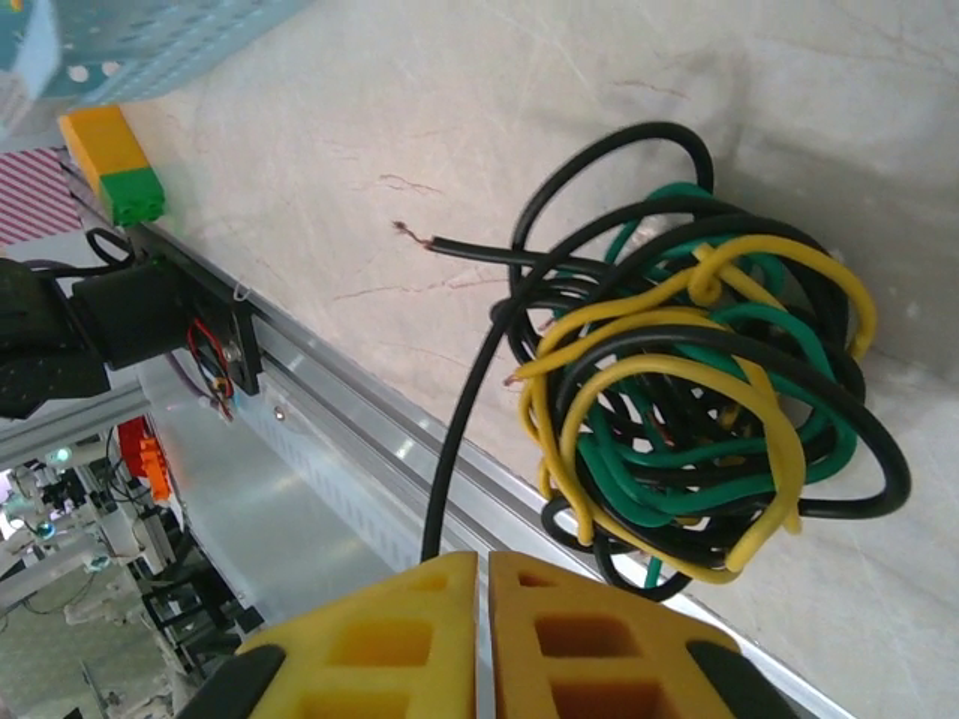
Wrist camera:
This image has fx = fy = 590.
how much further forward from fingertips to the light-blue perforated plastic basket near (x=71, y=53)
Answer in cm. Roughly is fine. 9 cm
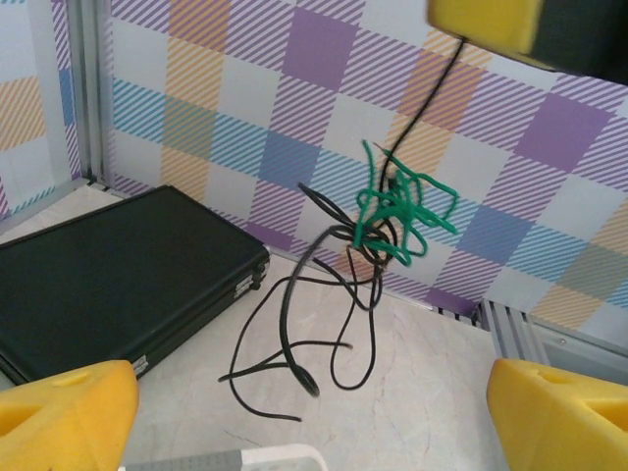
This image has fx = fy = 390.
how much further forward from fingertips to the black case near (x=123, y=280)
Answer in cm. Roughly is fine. 28 cm
